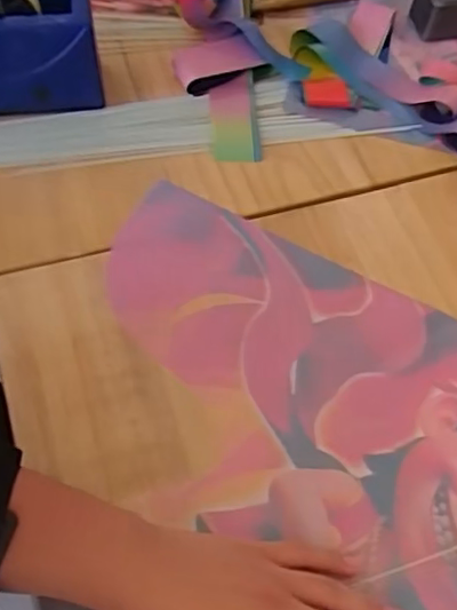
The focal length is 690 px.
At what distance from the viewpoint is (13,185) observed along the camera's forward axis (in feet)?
2.055

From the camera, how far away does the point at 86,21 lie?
59.5 centimetres

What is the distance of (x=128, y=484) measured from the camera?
497 millimetres

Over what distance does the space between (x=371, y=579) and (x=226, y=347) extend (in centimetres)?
20.0

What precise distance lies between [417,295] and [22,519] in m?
0.364

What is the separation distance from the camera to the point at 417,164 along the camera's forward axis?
0.659 metres

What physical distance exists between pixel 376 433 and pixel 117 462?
0.643 ft

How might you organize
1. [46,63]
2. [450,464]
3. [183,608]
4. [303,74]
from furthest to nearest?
[303,74]
[46,63]
[450,464]
[183,608]

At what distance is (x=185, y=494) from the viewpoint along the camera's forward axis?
19.51 inches

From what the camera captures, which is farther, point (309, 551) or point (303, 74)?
point (303, 74)

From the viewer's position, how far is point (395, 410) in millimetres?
534

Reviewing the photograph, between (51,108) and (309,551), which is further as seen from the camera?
(51,108)

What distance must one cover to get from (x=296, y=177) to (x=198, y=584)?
376 millimetres

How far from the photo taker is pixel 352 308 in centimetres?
57.7

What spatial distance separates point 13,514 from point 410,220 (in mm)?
422

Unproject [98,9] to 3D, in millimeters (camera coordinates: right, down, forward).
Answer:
(-138, -314, 734)

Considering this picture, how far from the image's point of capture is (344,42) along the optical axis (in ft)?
2.311

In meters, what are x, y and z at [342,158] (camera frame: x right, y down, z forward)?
(0.110, -0.141, 0.660)

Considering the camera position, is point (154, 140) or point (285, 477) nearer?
point (285, 477)

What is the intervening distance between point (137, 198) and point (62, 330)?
0.138 m

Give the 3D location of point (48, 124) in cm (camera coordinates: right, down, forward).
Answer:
(-16.9, -17.0, 64.9)

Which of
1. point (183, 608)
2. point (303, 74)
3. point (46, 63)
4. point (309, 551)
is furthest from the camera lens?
point (303, 74)

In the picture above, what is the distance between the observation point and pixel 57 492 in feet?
1.388
